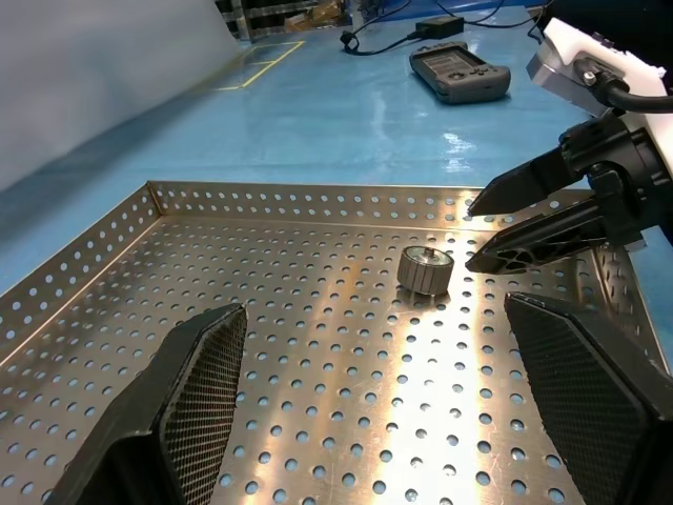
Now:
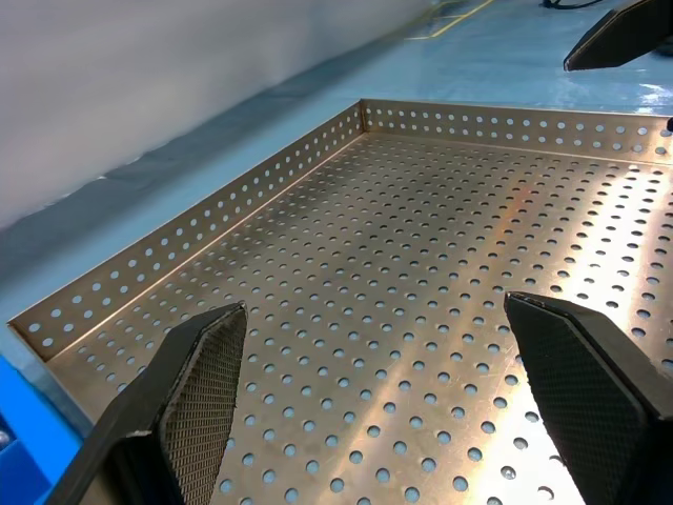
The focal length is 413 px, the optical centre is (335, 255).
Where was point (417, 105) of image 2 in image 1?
[212, 185]
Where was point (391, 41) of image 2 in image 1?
[201, 93]
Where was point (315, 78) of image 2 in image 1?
[113, 144]
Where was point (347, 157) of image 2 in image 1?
[136, 256]
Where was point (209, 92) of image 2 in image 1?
out of view
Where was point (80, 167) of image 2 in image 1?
out of view
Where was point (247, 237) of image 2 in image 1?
out of view
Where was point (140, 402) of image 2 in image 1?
on the gripper
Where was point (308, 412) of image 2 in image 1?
out of view
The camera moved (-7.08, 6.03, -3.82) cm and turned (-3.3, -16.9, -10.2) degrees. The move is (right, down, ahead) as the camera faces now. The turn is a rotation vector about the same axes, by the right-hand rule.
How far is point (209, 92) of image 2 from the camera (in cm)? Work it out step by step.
In image 1: out of view, so can't triangulate
Depth ~ 61.0 cm
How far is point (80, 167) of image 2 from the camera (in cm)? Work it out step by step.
In image 1: out of view, so can't triangulate
Depth ~ 50.6 cm
